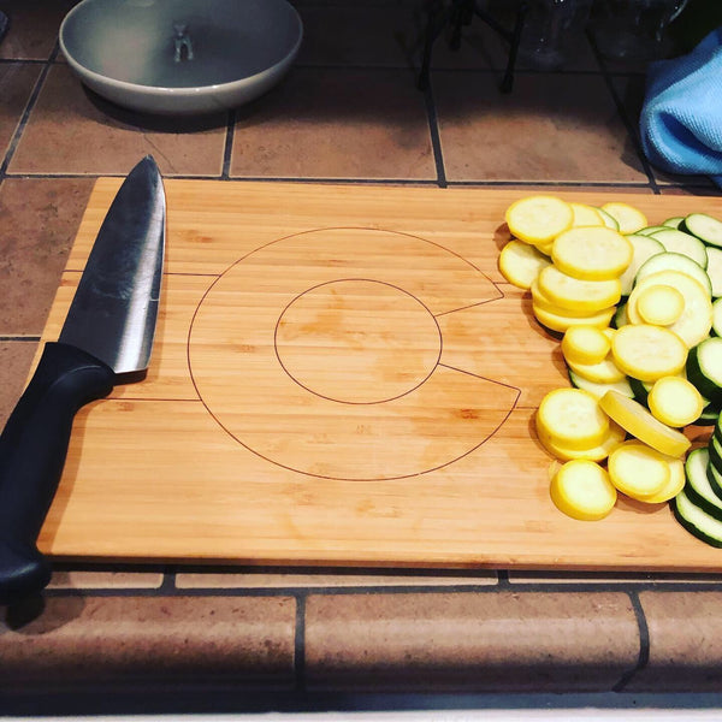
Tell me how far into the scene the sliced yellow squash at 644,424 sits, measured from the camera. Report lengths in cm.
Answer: Estimated at 59.5 cm.
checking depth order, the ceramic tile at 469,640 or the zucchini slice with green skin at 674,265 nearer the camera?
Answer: The ceramic tile is closer.
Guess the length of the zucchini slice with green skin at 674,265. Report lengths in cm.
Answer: It's about 4.1 cm long.
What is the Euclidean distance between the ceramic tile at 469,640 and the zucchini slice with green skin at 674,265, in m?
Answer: That's roughly 0.251 m.
